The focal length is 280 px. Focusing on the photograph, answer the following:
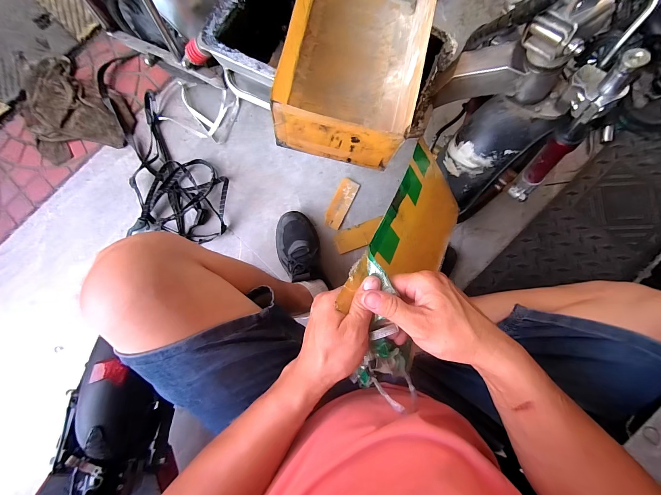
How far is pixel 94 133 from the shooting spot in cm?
72.9

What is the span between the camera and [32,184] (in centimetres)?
73.3

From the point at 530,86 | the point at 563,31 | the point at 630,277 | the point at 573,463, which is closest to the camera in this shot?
the point at 573,463

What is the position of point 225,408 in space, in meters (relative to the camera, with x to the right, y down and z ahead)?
(-0.131, 0.201, 0.352)

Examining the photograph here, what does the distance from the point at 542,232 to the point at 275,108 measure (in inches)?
29.50

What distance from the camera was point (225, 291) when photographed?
0.346m

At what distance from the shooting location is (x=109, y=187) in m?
0.725

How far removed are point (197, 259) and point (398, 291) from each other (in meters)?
0.241

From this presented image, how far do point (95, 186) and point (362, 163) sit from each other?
27.88 inches

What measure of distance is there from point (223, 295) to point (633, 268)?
0.968m

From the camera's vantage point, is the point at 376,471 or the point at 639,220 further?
the point at 639,220

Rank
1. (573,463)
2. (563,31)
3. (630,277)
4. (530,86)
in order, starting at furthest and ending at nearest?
(630,277) > (530,86) > (563,31) > (573,463)

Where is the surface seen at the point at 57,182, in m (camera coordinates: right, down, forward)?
(-0.708, -0.170, 0.731)

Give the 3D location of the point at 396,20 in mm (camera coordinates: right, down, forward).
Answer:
(116, -400, 496)

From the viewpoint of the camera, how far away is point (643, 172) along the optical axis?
2.429ft

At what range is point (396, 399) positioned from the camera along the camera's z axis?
33.4 centimetres

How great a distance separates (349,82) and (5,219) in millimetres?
925

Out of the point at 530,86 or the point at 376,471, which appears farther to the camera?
the point at 530,86

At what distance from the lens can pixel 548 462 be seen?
0.882ft

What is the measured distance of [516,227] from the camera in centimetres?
76.5

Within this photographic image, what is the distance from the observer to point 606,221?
729mm

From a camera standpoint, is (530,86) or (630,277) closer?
(530,86)

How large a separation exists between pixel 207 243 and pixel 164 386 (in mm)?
453
